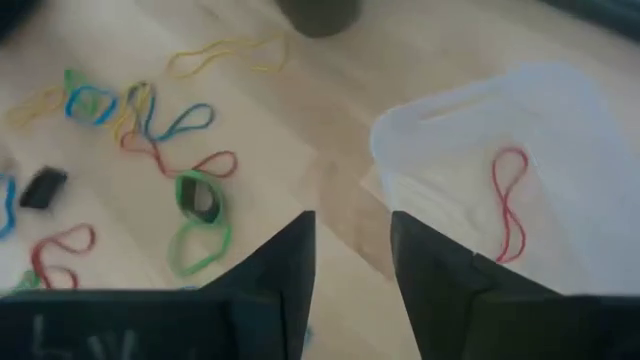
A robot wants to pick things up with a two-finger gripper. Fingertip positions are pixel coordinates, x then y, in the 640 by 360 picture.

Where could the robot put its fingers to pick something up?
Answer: [[190, 224], [215, 168]]

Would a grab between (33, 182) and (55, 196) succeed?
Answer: Yes

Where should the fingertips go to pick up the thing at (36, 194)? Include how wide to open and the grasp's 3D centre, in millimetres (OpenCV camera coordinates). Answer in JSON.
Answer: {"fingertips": [[26, 179], [63, 200]], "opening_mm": 63, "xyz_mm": [-303, 13, 358]}

